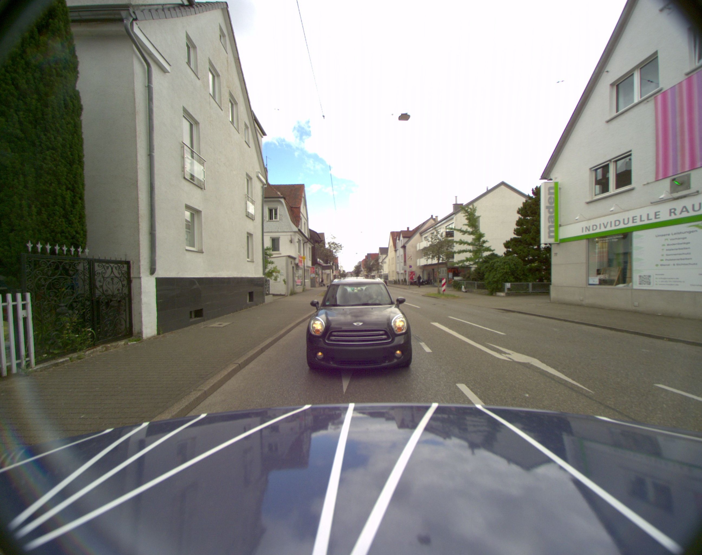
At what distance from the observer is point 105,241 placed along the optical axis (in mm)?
5656

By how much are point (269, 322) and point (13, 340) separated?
19.2 feet

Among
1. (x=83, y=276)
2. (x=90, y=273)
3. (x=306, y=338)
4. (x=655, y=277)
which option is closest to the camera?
(x=306, y=338)

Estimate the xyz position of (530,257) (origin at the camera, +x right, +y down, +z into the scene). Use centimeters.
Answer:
(1251, -164, 1732)

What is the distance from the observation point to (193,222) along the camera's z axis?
804cm

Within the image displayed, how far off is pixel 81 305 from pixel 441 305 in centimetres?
1473

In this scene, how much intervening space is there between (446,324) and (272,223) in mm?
19592

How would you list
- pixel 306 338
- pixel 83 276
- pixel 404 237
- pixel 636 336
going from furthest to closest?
pixel 404 237, pixel 636 336, pixel 83 276, pixel 306 338

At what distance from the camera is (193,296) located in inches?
305

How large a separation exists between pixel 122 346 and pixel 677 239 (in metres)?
16.3

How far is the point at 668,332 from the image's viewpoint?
691cm

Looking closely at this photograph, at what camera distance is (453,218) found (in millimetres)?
31026

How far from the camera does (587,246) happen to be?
11108mm

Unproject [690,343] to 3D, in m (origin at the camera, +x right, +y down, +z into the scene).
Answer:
(7.97, 1.50, 5.82)

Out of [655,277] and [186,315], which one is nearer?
[186,315]

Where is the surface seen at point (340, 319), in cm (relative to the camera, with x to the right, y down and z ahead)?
(-20, 68, 421)

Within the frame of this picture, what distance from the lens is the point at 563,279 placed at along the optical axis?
12.4 meters

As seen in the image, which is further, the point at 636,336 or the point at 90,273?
the point at 636,336

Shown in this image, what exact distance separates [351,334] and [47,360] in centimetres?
522

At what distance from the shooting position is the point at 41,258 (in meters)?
4.26

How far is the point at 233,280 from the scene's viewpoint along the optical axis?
10.5m

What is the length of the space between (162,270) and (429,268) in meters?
38.7

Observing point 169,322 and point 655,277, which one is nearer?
point 169,322
